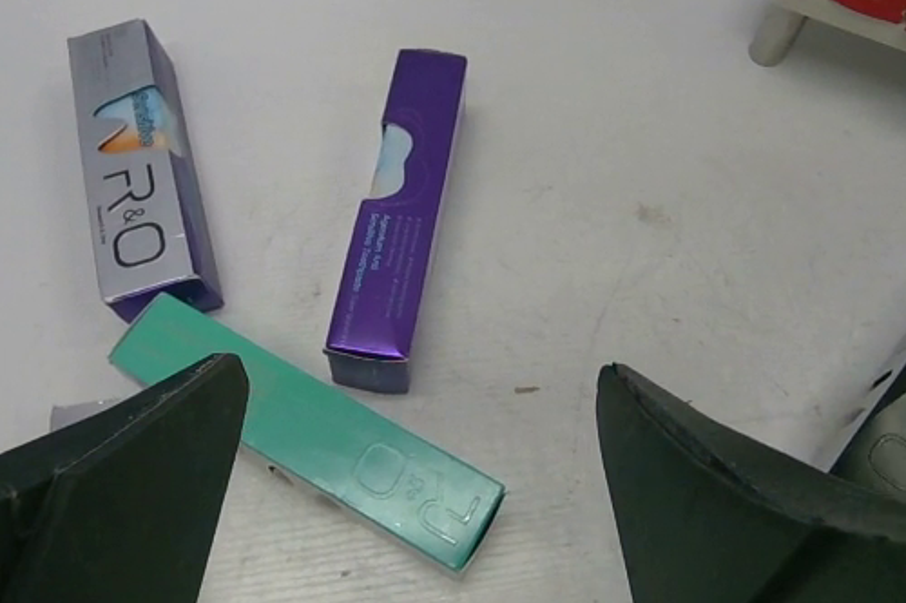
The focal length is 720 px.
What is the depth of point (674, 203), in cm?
41.1
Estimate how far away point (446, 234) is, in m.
0.405
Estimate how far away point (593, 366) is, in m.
0.368
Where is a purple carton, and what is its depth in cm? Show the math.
Position in the image: (392, 247)
Edges: (359, 212), (435, 227)
Size in pixels = √((435 − 359)² + (227 − 212)²) = 77 px
True size ≈ 3.9 cm
Depth = focal length × true size / size in pixels = 720 × 3.9 / 77 = 36.5 cm
